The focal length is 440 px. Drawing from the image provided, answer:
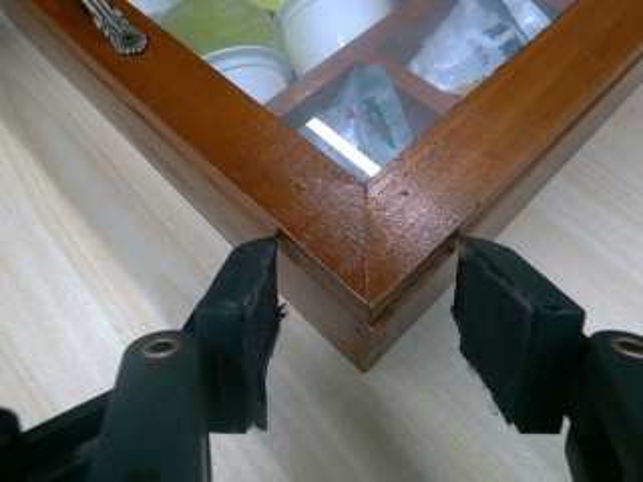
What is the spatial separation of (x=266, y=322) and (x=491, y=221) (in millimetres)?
66

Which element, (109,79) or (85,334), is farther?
(85,334)

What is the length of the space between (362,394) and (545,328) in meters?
0.084

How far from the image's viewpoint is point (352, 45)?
13.9 cm

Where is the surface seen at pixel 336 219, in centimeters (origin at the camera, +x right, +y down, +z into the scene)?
(0.3, -0.4, 8.5)

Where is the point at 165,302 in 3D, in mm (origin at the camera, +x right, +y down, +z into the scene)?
(-56, 22, 157)

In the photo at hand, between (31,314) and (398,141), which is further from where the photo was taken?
(31,314)

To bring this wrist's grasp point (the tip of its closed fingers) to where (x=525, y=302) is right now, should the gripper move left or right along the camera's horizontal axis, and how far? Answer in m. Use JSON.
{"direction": "right", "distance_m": 0.022}

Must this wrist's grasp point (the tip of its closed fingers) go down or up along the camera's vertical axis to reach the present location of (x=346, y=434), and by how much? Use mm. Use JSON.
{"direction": "down", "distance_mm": 51}

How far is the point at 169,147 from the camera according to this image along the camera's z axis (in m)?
0.119

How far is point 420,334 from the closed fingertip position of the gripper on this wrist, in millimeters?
48

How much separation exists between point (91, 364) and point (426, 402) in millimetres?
112

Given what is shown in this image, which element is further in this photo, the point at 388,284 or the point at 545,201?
the point at 545,201

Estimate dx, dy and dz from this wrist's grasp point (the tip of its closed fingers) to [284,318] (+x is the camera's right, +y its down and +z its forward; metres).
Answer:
(-0.023, 0.018, 0.040)

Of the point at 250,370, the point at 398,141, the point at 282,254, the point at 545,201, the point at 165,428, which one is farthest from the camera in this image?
the point at 545,201

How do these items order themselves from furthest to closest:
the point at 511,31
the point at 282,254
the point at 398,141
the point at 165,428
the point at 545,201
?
the point at 545,201 > the point at 511,31 > the point at 398,141 > the point at 282,254 > the point at 165,428

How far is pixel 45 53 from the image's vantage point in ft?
0.670

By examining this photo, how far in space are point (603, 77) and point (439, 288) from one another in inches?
2.80

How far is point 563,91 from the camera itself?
11.2cm

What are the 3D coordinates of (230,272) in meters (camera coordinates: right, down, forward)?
(-0.017, 0.006, 0.080)

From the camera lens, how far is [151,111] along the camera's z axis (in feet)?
0.389

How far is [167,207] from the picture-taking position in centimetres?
17.5

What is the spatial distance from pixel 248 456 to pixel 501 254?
0.322 ft

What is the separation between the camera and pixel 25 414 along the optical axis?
0.141 meters

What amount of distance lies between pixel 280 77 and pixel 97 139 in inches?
3.94

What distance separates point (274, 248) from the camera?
9.1 centimetres

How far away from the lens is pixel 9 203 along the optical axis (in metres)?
0.179
